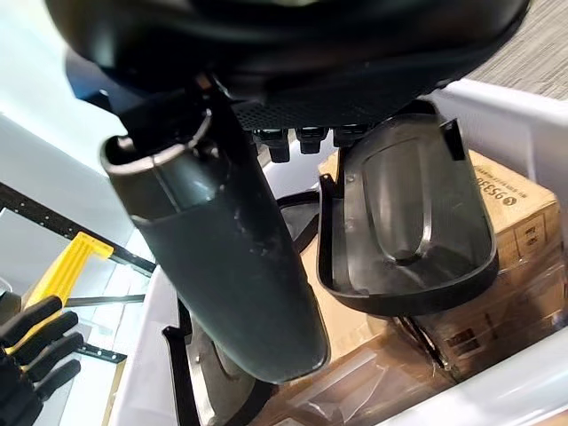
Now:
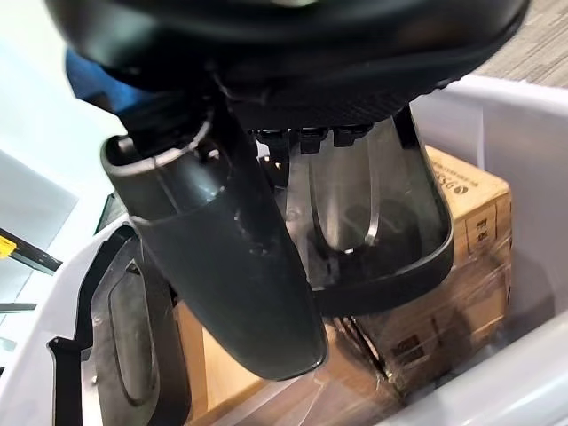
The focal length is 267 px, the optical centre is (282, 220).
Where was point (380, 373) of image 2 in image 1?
[436, 361]
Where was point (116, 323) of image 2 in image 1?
hidden
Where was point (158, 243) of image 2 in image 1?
on the gripper
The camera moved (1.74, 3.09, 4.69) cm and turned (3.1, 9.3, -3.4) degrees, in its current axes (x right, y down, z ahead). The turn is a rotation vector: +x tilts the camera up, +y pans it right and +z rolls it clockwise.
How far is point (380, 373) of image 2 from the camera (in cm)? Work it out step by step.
Same point in image 1: (436, 361)
Lens distortion: small
Without the rotation = (436, 361) rotated by (-3.1, -9.3, 3.4) degrees = (378, 376)
Parallax in y = 376 - 373 = 3 px, too small to triangulate
Depth by eye ~ 21.7 cm
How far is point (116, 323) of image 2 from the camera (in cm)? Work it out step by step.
Same point in image 1: hidden, so can't triangulate
Depth by eye ~ 33.2 cm
